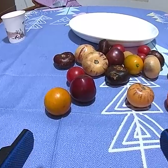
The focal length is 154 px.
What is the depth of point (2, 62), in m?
0.303
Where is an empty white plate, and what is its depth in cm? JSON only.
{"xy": [113, 28], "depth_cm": 45.4}
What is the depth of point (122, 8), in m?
0.690
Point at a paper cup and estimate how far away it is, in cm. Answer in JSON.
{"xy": [14, 29], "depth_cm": 36.0}
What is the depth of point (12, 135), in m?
0.172
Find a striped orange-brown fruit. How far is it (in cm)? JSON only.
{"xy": [140, 94], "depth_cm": 20.6}
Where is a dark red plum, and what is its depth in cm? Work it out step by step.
Position in the image: (83, 88)
Opposite edges: (79, 75), (86, 103)
Apparent span = √((86 - 79)² + (103 - 75)²) = 29 px
Actual span ≈ 4.2 cm
Distance from the camera = focal length · actual span / apparent span = 154 · 4.2 / 29 = 22.3 cm
